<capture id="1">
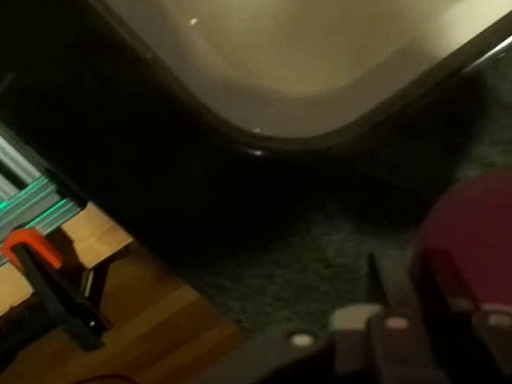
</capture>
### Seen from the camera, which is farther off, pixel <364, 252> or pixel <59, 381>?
pixel <59, 381>

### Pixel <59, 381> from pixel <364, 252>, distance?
172.8cm

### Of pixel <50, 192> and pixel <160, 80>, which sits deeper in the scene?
pixel <50, 192>

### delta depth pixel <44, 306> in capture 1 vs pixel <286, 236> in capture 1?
11.8cm

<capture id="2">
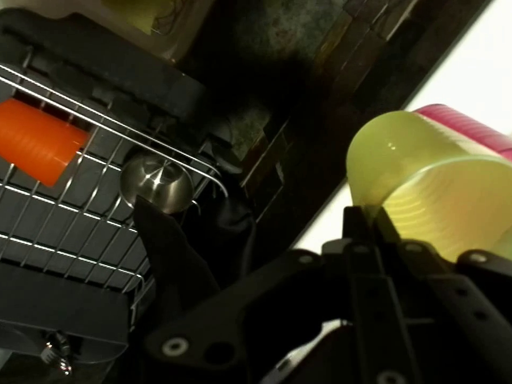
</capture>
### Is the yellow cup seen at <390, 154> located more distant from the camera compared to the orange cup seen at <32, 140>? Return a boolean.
false

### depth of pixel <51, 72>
39.9cm

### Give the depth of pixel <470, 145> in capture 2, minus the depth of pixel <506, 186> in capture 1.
-3.6cm

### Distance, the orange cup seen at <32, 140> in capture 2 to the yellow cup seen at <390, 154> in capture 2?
40.5cm

